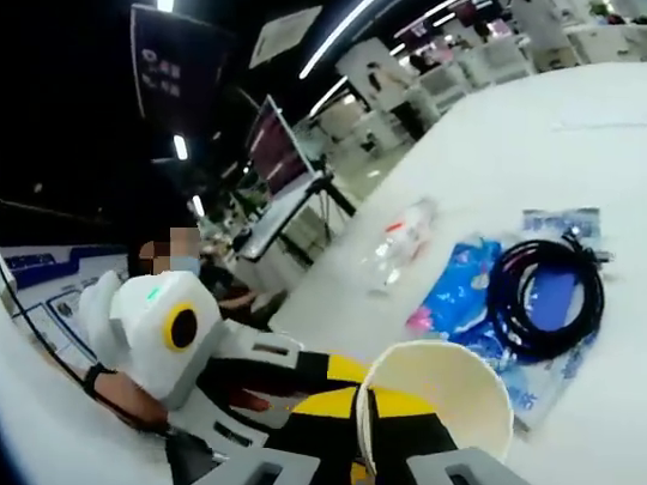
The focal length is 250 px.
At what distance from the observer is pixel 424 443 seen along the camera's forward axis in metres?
0.051

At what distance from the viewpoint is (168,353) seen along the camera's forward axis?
107mm

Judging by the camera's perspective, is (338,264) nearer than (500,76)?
Yes

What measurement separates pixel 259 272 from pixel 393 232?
1.521 m

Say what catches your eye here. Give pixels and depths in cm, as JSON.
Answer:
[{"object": "cup", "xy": [437, 394], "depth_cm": 9.8}]

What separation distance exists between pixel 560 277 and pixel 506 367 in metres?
0.098

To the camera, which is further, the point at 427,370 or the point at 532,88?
the point at 532,88

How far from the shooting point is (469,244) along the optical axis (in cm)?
24.8

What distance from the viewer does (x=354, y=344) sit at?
315 millimetres

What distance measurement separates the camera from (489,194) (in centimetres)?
32.4

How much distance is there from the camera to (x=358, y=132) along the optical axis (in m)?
4.027

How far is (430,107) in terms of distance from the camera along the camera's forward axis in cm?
244.2

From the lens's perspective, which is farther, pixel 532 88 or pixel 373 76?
pixel 373 76

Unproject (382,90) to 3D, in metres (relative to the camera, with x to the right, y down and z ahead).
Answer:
(0.680, -1.974, 2.754)

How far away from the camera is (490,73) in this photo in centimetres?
167.3

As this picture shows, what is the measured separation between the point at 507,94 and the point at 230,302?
1.810 meters

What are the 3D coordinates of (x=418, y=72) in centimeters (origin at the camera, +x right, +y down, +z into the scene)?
(105.6, -212.1, 241.3)

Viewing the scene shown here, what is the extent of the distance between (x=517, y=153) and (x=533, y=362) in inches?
15.07
